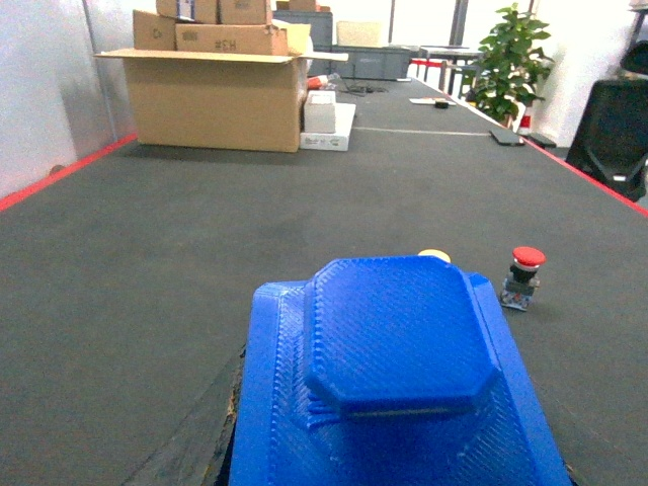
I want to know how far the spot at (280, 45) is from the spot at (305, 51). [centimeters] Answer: 17.4 cm
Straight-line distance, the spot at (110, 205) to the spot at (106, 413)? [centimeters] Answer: 53.3 cm
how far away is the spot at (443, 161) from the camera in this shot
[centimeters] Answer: 115.2 cm
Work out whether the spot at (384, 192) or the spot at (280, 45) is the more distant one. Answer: the spot at (280, 45)
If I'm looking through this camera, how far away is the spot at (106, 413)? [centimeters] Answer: 38.2 cm
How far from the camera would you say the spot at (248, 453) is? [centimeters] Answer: 6.2 cm
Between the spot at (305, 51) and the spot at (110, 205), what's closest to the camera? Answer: the spot at (110, 205)
